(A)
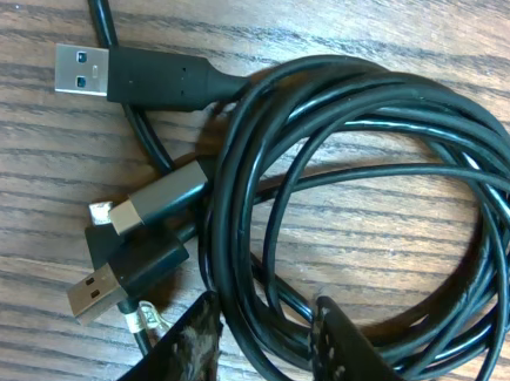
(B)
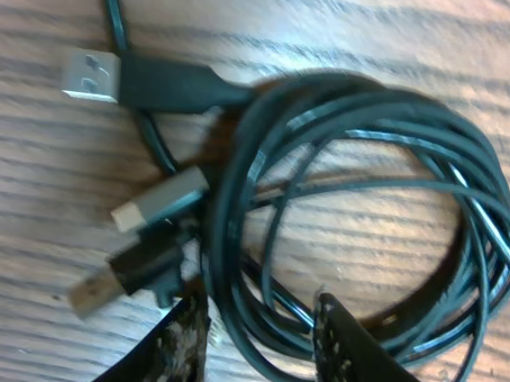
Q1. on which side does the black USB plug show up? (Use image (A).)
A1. left

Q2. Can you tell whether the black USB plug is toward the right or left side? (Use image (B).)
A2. left

